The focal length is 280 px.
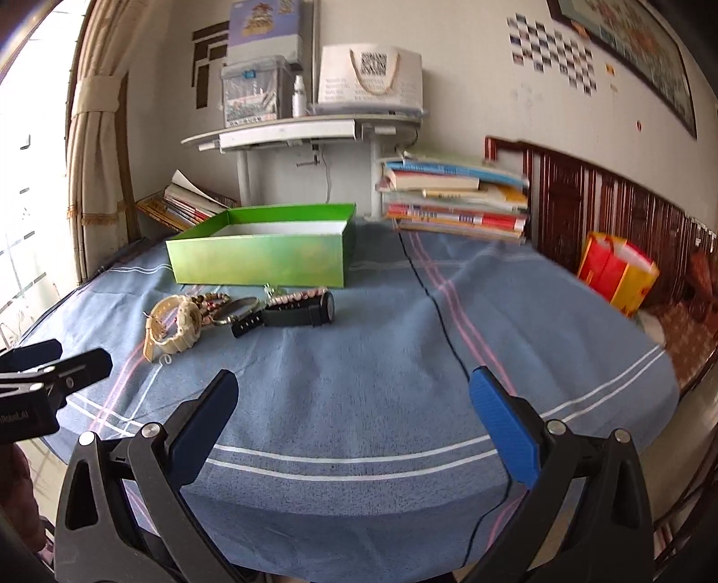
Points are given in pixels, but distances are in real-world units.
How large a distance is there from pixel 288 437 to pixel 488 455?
13.8 centimetres

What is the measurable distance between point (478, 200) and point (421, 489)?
0.501 m

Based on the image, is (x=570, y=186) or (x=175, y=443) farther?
(x=570, y=186)

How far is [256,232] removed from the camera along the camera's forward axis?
0.524 m

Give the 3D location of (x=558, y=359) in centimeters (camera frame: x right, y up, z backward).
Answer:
(20.4, -6.8, -21.6)

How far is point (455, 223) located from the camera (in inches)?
20.94

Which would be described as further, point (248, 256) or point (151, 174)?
point (151, 174)

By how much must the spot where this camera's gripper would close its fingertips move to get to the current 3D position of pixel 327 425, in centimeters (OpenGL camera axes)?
(-2.1, -5.9, -5.0)

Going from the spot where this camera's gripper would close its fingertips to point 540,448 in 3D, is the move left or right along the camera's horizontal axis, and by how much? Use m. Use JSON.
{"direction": "right", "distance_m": 0.051}

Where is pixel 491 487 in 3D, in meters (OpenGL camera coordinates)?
(0.085, -0.122, -0.124)

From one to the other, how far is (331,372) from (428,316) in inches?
4.95

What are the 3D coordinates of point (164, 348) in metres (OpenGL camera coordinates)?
(-0.192, -0.058, -0.226)

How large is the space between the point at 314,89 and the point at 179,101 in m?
0.447

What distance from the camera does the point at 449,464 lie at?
145 mm

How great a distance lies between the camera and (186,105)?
0.571 m

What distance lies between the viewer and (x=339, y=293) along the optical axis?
0.347 meters

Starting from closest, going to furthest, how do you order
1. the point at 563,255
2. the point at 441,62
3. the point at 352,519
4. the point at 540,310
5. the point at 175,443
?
the point at 175,443 → the point at 352,519 → the point at 540,310 → the point at 441,62 → the point at 563,255

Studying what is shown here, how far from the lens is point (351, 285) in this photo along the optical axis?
0.366 m

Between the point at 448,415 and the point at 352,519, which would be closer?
the point at 352,519

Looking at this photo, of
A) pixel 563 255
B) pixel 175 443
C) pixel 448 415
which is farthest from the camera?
pixel 563 255

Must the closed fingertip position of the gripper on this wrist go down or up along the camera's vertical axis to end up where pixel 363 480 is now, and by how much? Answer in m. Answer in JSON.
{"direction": "down", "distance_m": 0.079}

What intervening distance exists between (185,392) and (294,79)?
0.643m

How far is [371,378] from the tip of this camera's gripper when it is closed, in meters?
0.098

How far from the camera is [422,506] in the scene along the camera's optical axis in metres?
0.122

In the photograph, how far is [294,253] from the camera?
0.339 m

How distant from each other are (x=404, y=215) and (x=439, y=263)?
174 millimetres

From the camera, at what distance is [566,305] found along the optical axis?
30.3cm
